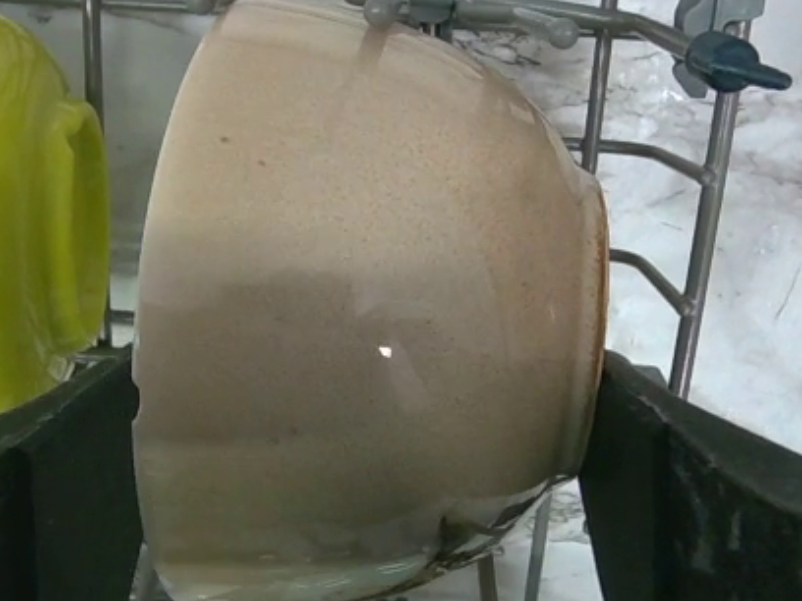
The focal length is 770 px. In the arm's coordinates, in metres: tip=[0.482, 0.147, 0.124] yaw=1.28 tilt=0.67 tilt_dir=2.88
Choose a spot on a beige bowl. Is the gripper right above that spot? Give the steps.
Beige bowl: pixel (376, 254)
Where the gripper would land: (367, 361)
Offset right in the image ≈ 0.004 m
Offset up in the image ≈ 0.027 m
Image right, in the arm's axes = (cos(yaw), sin(yaw)) = (cos(1.28), sin(1.28)) = (0.287, 0.958)
Image up, in the arm's axes = (-sin(yaw), cos(yaw)) = (-0.958, 0.287)
Move = offset right × image right + offset up × image up = 0.004 × (0.287, 0.958) + 0.027 × (-0.958, 0.287) = (-0.025, 0.012) m
New position = tip + move = (0.482, 0.147) + (-0.025, 0.012) = (0.457, 0.159) m
Length of the move = √((-0.025)² + 0.012²) = 0.028 m
Lined up (within 0.02 m)? 0.028 ≥ 0.02, so no
